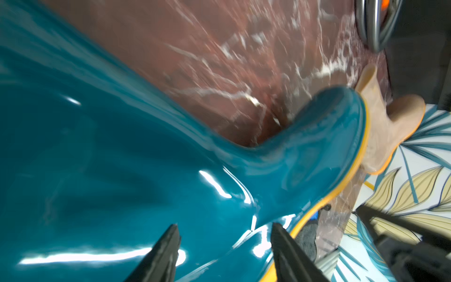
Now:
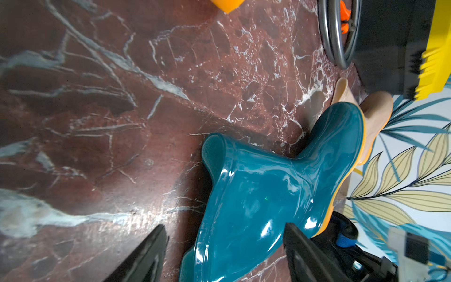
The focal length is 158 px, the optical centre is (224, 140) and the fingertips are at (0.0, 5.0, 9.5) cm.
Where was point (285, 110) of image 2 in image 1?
[298, 73]
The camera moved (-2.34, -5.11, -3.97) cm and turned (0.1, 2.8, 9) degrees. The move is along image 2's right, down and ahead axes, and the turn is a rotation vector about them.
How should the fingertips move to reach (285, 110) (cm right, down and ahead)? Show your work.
Match in image 1: (298, 73)
Lens distortion: small
Corrected for the turn = (298, 73) rotated by (-0.1, -2.8, -9) degrees = (278, 65)
Shift in y = 65 - 110 = -45 px
Pixels from centre = 65 - 140 = -75 px
Depth = (focal length * move down - pixels from centre * move ahead) / shift = (158 * (-5.11) - (-75) * (-3.97)) / (-45) = (-807.38 - 297.75) / (-45) = -1105.13 / (-45) = 24.6 cm
Right of the camera: about 9.5 cm
Down from the camera: about -4.3 cm
Offset = (right, down, depth) - fingertips = (9.5, -4.3, 24.6) - (0.0, 5.0, 9.5) = (9.5, -9.3, 15.1) cm
Between the fingers? no
